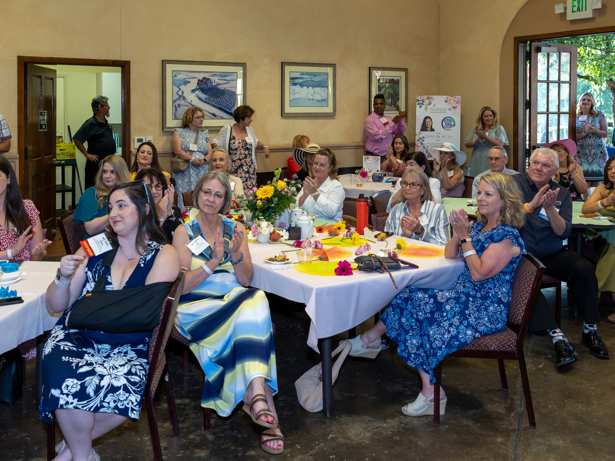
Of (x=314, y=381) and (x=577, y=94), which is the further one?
(x=577, y=94)

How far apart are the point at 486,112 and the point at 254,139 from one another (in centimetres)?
358

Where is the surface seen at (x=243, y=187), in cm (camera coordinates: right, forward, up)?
(-71, 712, 47)

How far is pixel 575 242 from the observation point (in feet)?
16.5

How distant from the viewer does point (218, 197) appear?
3.50 m

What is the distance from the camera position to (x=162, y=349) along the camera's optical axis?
8.78 feet

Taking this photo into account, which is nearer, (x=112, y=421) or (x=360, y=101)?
(x=112, y=421)

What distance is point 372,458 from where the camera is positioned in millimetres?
2944

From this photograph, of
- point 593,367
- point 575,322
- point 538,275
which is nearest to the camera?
point 538,275

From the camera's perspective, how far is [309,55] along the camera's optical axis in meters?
9.54

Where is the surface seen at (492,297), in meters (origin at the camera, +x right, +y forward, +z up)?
(0.98, 3.38, -0.35)

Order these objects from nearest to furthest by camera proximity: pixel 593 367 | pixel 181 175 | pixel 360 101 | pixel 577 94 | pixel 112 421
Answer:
pixel 112 421 < pixel 593 367 < pixel 181 175 < pixel 360 101 < pixel 577 94

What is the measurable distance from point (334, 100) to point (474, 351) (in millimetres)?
7130

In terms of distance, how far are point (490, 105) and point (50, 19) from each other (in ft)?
20.5

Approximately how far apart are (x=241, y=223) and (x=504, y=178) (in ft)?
5.14

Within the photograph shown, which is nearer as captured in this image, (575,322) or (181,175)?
(575,322)

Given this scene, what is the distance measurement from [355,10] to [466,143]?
266 centimetres

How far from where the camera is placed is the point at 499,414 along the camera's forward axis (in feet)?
11.2

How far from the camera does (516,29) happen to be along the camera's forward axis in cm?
940

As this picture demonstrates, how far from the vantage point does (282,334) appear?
4.76 m

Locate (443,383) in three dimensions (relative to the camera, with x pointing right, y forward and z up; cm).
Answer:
(81, 382, -91)

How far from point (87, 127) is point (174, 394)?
5.58 meters

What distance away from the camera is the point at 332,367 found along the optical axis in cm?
363
